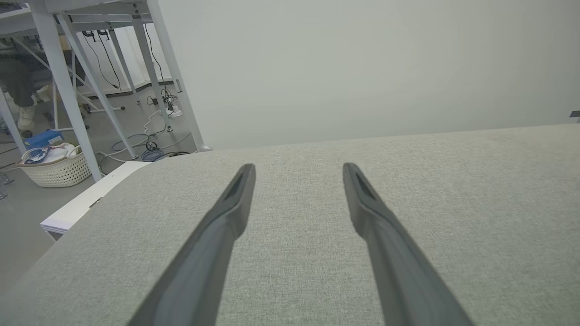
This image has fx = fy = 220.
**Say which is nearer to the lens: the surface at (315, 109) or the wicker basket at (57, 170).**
the surface at (315, 109)

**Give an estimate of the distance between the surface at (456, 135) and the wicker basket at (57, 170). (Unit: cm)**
157.7 centimeters

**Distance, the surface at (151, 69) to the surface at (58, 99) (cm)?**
131.5 centimeters

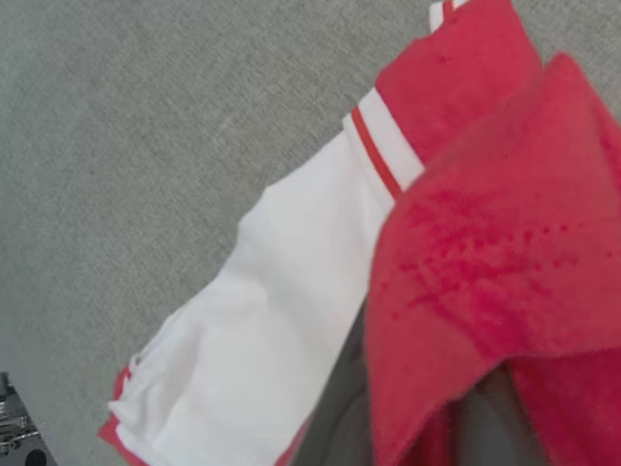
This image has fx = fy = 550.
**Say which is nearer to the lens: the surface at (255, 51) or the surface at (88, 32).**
the surface at (255, 51)

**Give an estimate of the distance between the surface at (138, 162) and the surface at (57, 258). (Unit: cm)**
6.2 centimeters

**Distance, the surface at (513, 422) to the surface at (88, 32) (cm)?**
26.7 centimeters

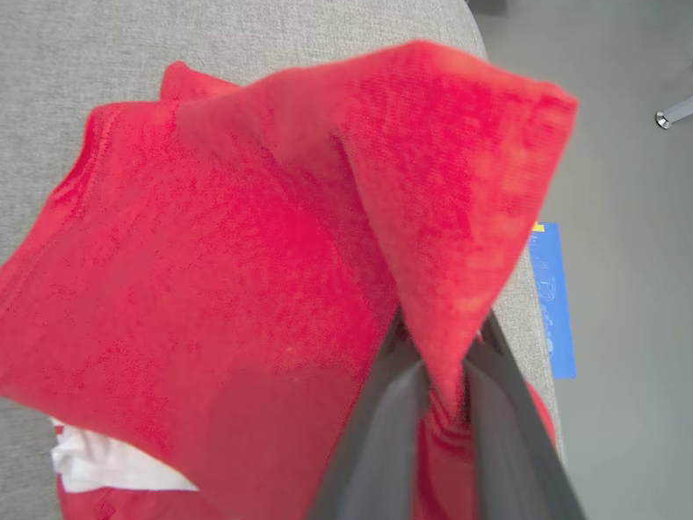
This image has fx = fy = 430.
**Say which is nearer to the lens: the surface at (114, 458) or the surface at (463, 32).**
the surface at (114, 458)

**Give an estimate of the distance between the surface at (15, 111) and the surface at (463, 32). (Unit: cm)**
26.3 centimeters

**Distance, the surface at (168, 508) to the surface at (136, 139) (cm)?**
14.5 centimeters

